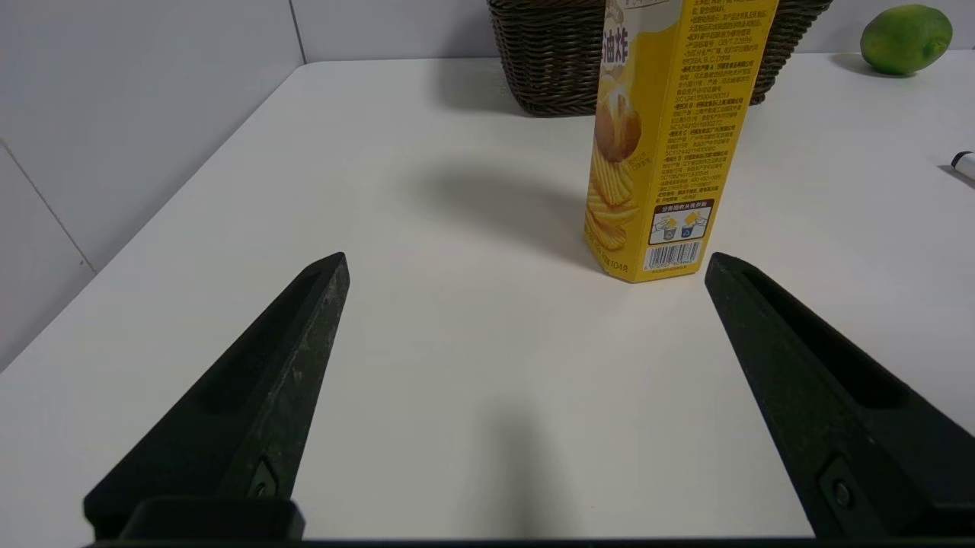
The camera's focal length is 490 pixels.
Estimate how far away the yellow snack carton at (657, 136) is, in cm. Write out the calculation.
Real size ~ 6.7 cm
Endpoints: (595, 131), (736, 144)
Size in the image = sqrt((736 - 595)**2 + (144 - 131)**2) = 142 px
Depth = focal length * real size / size in the image = 490 * 6.7 / 142 = 23.1 cm
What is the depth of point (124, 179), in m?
0.327
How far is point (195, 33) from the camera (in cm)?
39.9
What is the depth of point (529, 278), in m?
0.284
